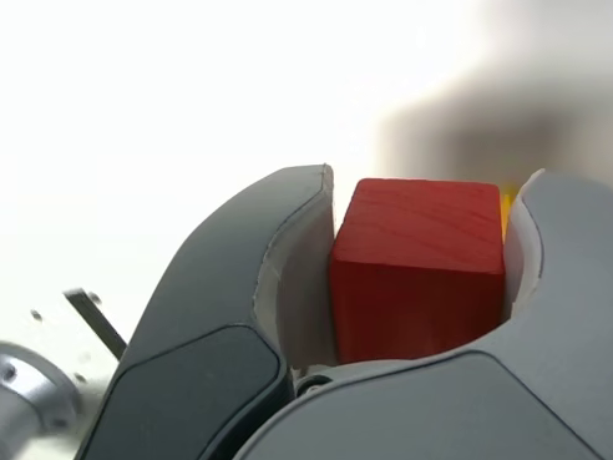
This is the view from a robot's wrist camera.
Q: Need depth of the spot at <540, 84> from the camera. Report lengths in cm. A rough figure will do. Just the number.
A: 20
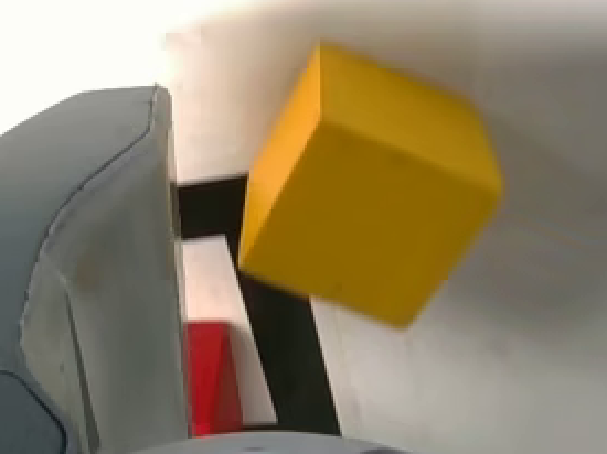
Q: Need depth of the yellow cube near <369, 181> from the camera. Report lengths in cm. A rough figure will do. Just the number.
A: 17
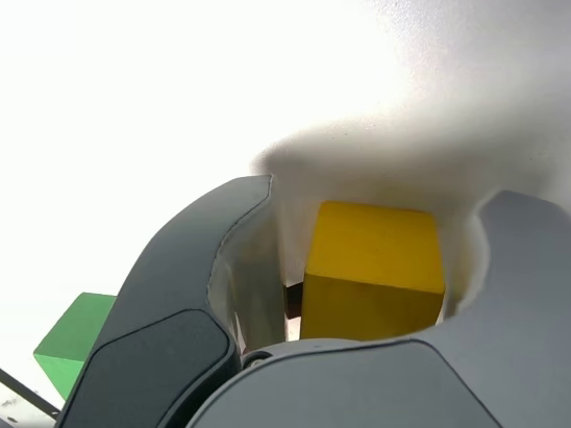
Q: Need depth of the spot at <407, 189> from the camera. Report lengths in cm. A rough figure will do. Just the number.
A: 14
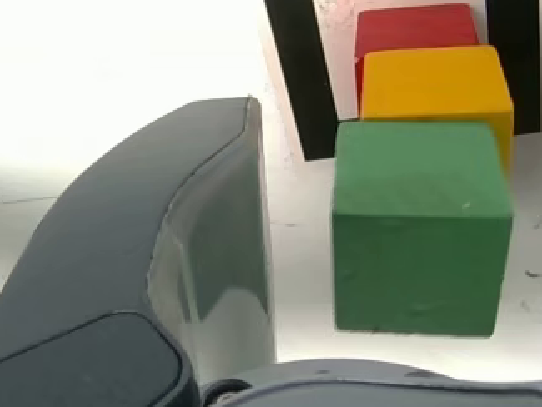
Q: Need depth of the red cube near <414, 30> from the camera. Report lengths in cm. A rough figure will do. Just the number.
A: 22
